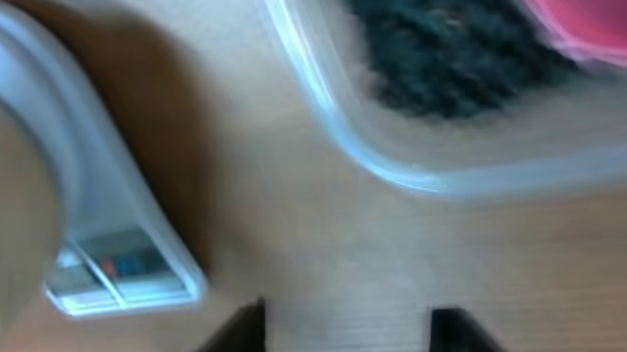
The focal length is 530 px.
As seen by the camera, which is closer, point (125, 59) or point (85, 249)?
point (125, 59)

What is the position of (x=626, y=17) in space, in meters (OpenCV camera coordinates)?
(0.091, -0.046, 0.145)

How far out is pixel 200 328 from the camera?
1.271ft

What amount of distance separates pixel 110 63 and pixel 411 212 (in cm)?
18.8

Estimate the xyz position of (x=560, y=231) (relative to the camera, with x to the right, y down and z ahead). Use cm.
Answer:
(11.1, 2.5, 23.1)

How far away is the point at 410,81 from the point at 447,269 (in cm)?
12.8

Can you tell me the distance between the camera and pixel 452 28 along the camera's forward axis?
0.166 metres

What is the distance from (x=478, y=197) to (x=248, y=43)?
133mm

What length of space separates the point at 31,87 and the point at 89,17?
4.9 cm

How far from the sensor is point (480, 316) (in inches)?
10.77

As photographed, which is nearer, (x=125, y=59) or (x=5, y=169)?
(x=5, y=169)

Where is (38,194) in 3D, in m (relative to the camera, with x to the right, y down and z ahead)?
(-0.144, 0.009, 0.291)

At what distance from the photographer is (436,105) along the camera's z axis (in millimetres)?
176

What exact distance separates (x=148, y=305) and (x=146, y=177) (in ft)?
0.309

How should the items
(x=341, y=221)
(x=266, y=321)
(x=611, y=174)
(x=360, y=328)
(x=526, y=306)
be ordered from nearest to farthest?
1. (x=611, y=174)
2. (x=526, y=306)
3. (x=341, y=221)
4. (x=360, y=328)
5. (x=266, y=321)

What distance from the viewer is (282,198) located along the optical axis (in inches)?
11.68

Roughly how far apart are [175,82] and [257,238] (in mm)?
100

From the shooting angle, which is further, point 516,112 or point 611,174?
point 611,174

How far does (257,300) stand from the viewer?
0.346 metres

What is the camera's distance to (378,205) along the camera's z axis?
26.9cm

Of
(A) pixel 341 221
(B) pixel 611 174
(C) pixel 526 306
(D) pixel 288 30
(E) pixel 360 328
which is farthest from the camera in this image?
(E) pixel 360 328

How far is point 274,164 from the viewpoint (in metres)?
0.287

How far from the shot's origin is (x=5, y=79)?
0.957 feet
